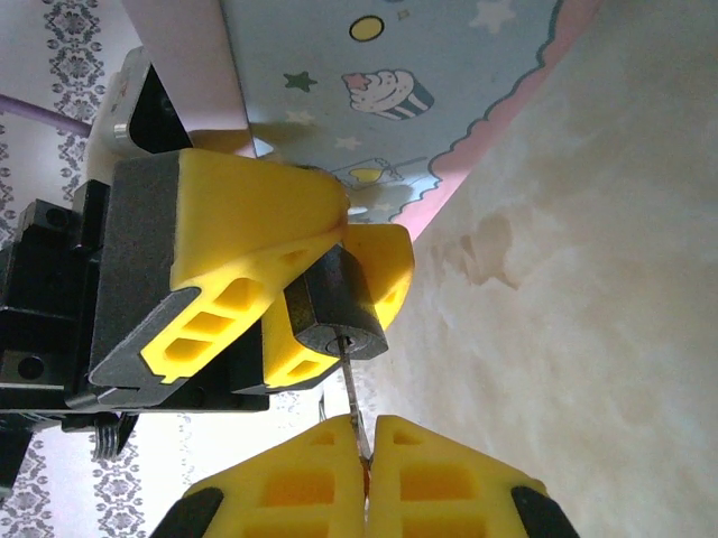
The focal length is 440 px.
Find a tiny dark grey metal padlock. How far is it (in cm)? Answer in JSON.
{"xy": [333, 308], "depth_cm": 10.1}
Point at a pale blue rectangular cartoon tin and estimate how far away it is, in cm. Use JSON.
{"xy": [448, 67], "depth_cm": 8.1}
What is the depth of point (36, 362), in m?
0.115
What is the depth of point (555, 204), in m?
0.128
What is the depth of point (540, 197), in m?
0.135
